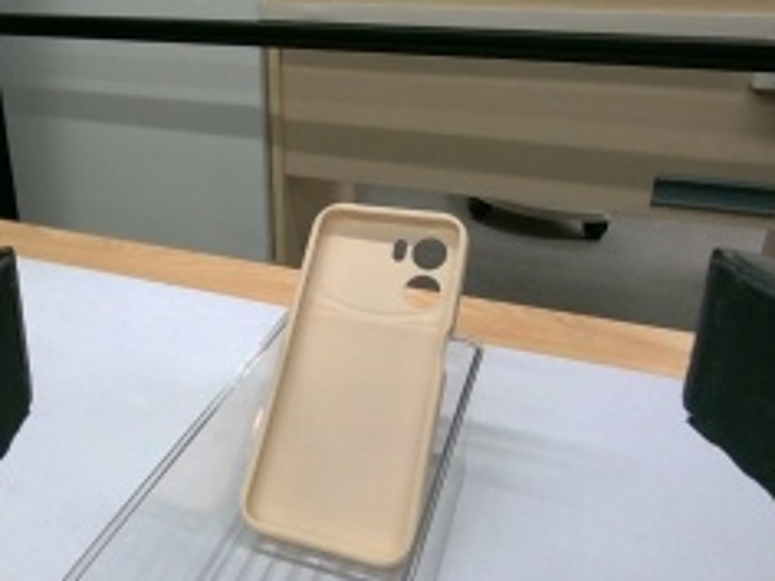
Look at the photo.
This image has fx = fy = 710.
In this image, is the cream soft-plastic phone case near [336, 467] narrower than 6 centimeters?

nope

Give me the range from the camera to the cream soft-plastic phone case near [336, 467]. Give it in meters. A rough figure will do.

0.32 meters

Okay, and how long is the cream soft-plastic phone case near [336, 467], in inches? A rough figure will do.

7 inches

